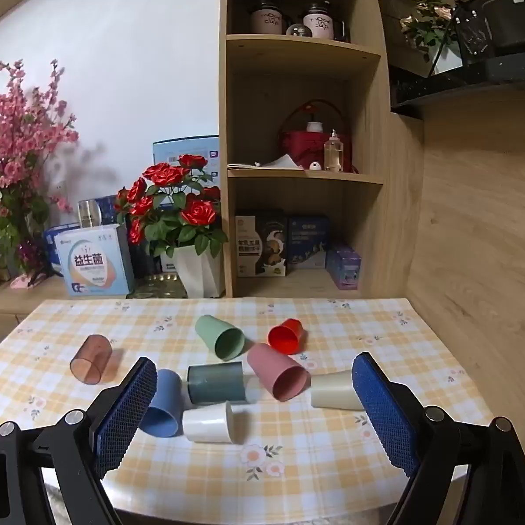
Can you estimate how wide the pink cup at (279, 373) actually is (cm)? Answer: Best guess: 6.3 centimetres.
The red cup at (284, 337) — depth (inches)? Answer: Close to 22.4 inches.
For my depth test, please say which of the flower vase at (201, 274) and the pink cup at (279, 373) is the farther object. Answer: Looks like the flower vase.
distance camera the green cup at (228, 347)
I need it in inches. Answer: About 21.9 inches from the camera.
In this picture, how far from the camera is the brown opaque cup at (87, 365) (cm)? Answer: Around 42.9 centimetres.
